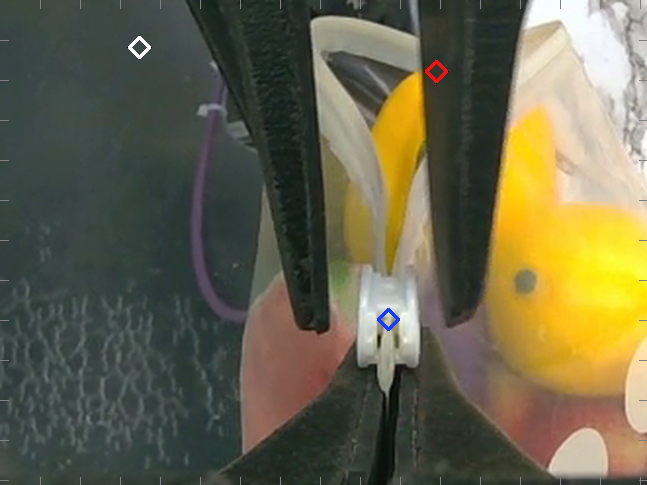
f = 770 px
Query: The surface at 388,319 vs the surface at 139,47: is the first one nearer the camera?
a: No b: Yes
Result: b
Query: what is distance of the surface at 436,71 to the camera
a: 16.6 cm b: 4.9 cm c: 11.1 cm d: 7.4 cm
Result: c
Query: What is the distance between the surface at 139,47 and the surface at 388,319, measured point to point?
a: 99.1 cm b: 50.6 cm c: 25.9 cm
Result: b
